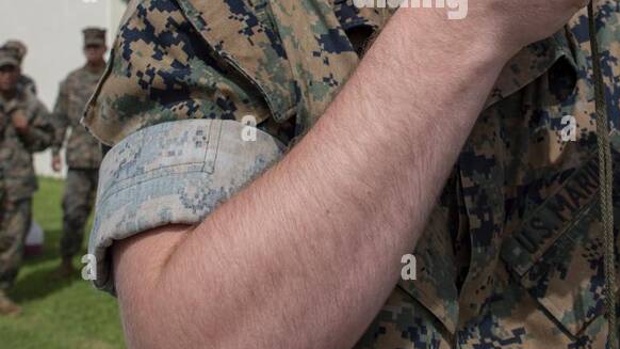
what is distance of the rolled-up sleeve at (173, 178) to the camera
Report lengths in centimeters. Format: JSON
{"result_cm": 65.2}
